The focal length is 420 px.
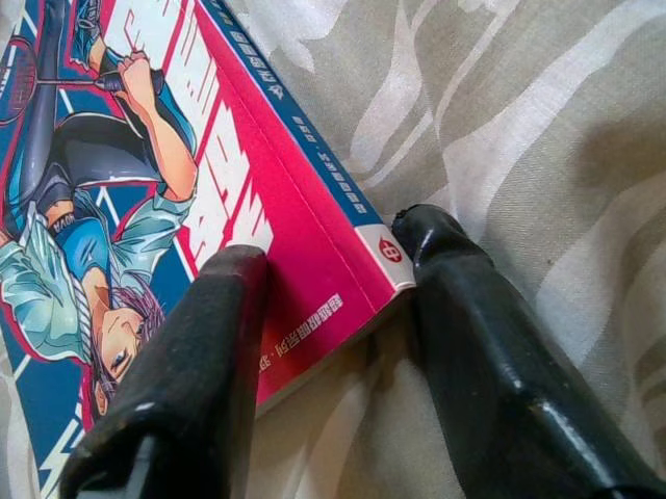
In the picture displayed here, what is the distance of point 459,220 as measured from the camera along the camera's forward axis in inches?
3.43

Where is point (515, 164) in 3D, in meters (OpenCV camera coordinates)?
(0.036, -0.015, 0.080)

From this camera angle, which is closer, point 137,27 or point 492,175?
point 492,175

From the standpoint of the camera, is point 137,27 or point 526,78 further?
point 137,27

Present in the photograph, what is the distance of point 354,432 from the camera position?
0.10 meters

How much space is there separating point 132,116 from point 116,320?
0.07 meters

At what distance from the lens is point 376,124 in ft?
0.31

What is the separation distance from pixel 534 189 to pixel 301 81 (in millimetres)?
63

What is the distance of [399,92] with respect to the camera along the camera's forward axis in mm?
93

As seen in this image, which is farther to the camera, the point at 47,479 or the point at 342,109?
the point at 47,479

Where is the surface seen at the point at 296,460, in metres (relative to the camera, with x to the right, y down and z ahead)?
(-0.008, 0.054, 0.103)

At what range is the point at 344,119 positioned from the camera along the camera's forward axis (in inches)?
3.91

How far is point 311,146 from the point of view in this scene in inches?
3.76

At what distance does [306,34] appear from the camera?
0.11m

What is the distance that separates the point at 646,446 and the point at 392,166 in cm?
6.9

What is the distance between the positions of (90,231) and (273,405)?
0.291 ft

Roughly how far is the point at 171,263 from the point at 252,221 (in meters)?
0.03

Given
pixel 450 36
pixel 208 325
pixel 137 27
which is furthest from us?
pixel 137 27

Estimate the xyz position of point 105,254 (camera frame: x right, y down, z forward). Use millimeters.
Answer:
(-73, 3, 137)

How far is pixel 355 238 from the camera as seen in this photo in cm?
8.3

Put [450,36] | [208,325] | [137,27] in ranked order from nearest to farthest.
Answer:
[208,325], [450,36], [137,27]

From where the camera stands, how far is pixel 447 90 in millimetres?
88

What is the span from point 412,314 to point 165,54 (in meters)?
0.11
